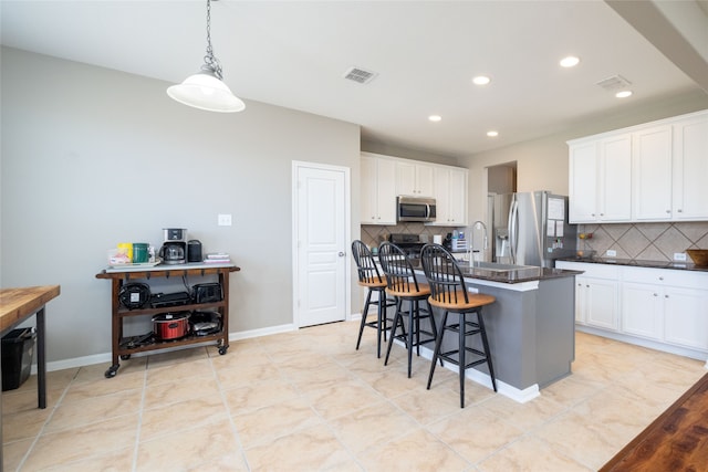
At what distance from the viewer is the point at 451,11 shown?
7.04 ft

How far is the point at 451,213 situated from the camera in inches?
228

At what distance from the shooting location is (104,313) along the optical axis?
9.61 feet

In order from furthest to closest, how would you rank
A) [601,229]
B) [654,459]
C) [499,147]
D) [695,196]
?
1. [499,147]
2. [601,229]
3. [695,196]
4. [654,459]

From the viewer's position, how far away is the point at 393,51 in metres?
2.62

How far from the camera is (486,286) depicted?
2463mm

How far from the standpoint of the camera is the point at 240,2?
2.11 m

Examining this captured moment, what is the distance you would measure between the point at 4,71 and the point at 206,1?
1987mm

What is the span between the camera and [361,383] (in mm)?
2516

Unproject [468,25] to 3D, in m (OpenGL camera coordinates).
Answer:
(0.84, 1.54, -2.29)

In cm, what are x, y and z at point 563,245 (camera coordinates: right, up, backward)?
(280, -13, -418)

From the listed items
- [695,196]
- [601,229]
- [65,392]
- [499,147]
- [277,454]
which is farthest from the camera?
[499,147]

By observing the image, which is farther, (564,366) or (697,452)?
(564,366)

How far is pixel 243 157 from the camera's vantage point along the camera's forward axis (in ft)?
11.7

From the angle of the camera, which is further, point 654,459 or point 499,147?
point 499,147

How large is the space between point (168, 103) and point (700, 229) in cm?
574

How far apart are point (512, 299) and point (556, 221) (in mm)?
2491

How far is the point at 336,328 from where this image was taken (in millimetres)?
3953

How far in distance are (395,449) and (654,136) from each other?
4119 mm

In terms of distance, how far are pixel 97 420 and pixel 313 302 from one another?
7.69 ft

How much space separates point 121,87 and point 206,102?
64.0 inches

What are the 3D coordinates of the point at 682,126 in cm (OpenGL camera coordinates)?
(336, 112, -321)

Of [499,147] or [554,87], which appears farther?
[499,147]
